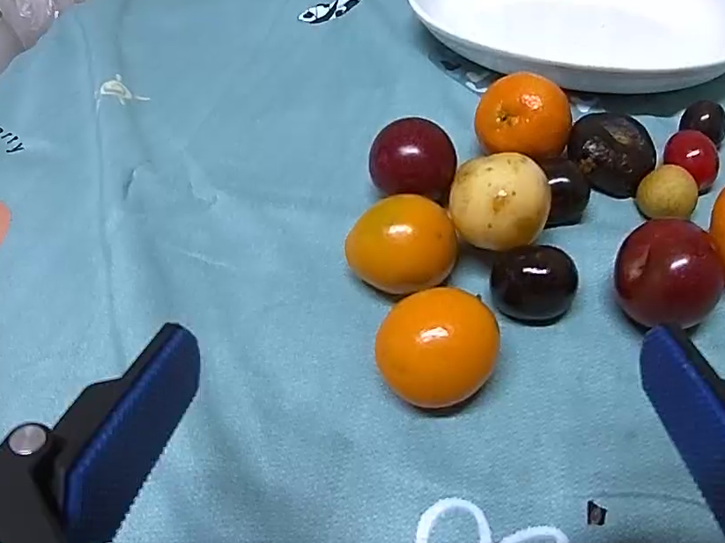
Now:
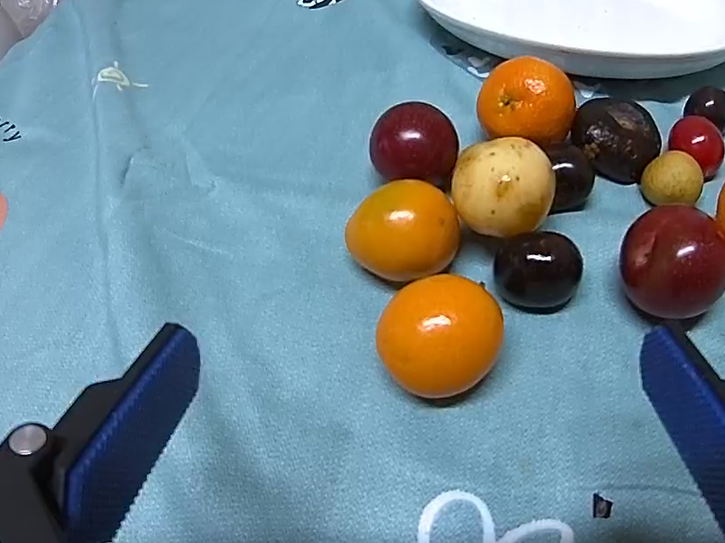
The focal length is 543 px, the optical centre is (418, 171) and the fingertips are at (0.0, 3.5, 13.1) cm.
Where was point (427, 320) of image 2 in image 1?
[425, 332]
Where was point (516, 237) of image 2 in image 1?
[512, 250]
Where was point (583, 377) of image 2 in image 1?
[578, 388]
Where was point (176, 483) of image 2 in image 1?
[179, 491]
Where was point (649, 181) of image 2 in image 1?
[644, 195]
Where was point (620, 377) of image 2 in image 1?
[614, 388]
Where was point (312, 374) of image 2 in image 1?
[313, 385]
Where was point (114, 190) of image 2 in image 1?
[117, 203]
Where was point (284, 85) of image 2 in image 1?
[284, 100]
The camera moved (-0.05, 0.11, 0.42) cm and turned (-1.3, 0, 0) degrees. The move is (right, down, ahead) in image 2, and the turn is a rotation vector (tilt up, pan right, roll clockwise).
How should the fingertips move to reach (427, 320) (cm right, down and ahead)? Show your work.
In image 1: (425, 332)
Lens distortion: small
Without the rotation = (425, 332) rotated by (1.3, 0, 0) degrees = (425, 319)
Disparity in x = 425 - 427 = -2 px, too small to triangulate
Depth ≈ 15.2 cm
Right of the camera = (x - centre x) · depth / focal length = (427 - 418) · 15.2 / 543 = 0.3 cm
Down from the camera = (y - centre y) · depth / focal length = (320 - 171) · 15.2 / 543 = 4.2 cm
Offset = (right, down, depth) - fingertips = (0.3, 4.2, 15.2) - (0.0, 3.5, 13.1) = (0.3, 0.7, 2.1) cm
Between the fingers? no
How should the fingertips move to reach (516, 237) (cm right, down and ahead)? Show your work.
In image 1: (512, 250)
Lens distortion: small
Without the rotation = (512, 250) rotated by (1.3, 0, 0) degrees = (512, 237)
Disparity in x = 512 - 516 = -4 px, too small to triangulate
Depth ≈ 19.0 cm
Right of the camera = (x - centre x) · depth / focal length = (516 - 418) · 19.0 / 543 = 3.4 cm
Down from the camera = (y - centre y) · depth / focal length = (237 - 171) · 19.0 / 543 = 2.3 cm
Offset = (right, down, depth) - fingertips = (3.4, 2.3, 19.0) - (0.0, 3.5, 13.1) = (3.4, -1.2, 5.9) cm
Between the fingers? no
